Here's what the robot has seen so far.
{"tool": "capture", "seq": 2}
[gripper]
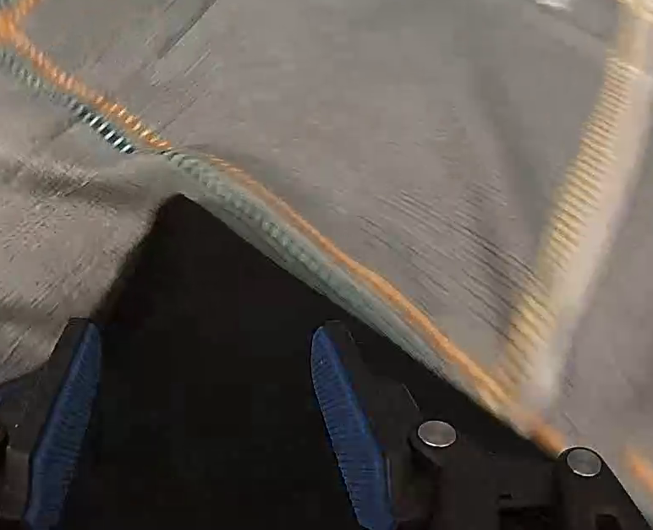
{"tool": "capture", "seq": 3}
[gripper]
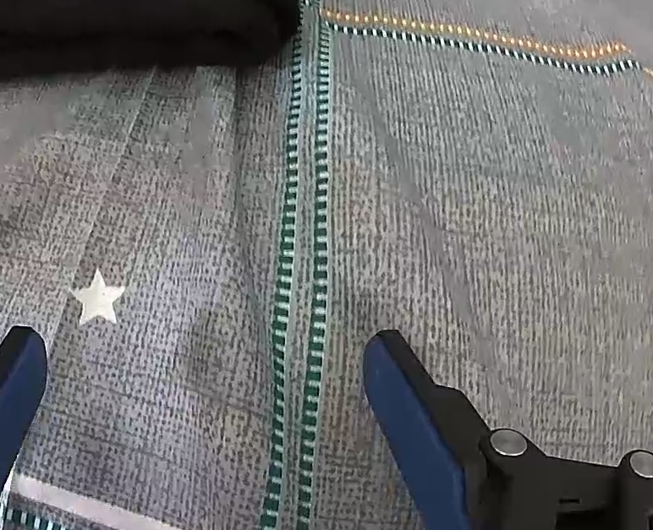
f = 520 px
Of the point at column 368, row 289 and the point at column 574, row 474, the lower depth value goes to the point at column 574, row 474.
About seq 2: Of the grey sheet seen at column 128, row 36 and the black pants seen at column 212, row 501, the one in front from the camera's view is the black pants.
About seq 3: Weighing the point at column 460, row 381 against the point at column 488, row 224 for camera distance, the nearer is the point at column 460, row 381.
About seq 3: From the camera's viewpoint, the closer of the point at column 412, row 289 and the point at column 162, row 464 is the point at column 162, row 464.
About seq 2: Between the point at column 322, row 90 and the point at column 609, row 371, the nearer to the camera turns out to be the point at column 609, row 371.
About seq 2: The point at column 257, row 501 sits 6 in from the camera.
